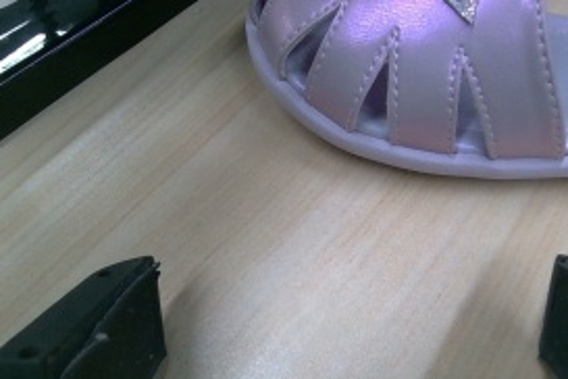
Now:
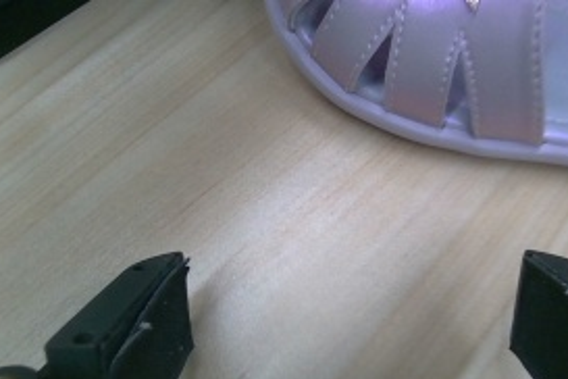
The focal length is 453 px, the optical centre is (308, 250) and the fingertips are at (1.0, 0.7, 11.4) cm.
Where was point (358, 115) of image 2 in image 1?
[363, 154]
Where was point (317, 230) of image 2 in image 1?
[336, 280]
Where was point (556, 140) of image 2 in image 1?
out of view
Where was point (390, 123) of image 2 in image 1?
[398, 157]
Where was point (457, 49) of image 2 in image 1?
[459, 66]
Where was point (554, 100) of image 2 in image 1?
out of view
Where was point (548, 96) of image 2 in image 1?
[563, 104]
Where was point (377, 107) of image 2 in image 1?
[382, 142]
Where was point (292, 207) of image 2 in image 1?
[305, 259]
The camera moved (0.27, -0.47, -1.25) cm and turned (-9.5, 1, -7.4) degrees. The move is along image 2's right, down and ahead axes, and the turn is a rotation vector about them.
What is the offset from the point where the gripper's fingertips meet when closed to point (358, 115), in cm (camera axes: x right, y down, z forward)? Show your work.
Match in image 1: (363, 154)
Lens distortion: small
With the camera's turn undone = (363, 154) rotated by (9.5, -1, 7.4) degrees = (375, 80)
Disparity in y = 80 − 115 = -35 px
Pixels from centre = 80 − 250 = -170 px
Depth = (focal length × move down − pixels from centre × move ahead) / disparity = (453 × (-0.47) − (-170) × (-1.25)) / (-35) = (-212.91 − 212.5) / (-35) = -425.41 / (-35) = 12.2 cm
Right of the camera = (x − centre x) × depth / focal length = (358 − 308) × 12.2 / 453 = 1.3 cm
Down from the camera = (y − centre y) × depth / focal length = (115 − 250) × 12.2 / 453 = -3.6 cm
Offset = (right, down, depth) − fingertips = (1.3, -3.6, 12.2) − (1.0, 0.7, 11.4) = (0.3, -4.3, 0.8) cm
Between the fingers? no
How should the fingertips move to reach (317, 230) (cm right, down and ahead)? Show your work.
Match in image 1: (336, 280)
Lens distortion: small
With the camera's turn undone = (336, 280) rotated by (9.5, -1, 7.4) degrees = (329, 208)
Disparity in y = 208 − 230 = -22 px
Pixels from centre = 208 − 250 = -42 px
Depth = (focal length × move down − pixels from centre × move ahead) / disparity = (453 × (-0.47) − (-42) × (-1.25)) / (-22) = (-212.91 − 52.5) / (-22) = -265.41 / (-22) = 12.1 cm
Right of the camera = (x − centre x) × depth / focal length = (317 − 308) × 12.1 / 453 = 0.2 cm
Down from the camera = (y − centre y) × depth / focal length = (230 − 250) × 12.1 / 453 = -0.5 cm
Offset = (right, down, depth) − fingertips = (0.2, -0.5, 12.1) − (1.0, 0.7, 11.4) = (-0.8, -1.2, 0.7) cm
Between the fingers? maybe
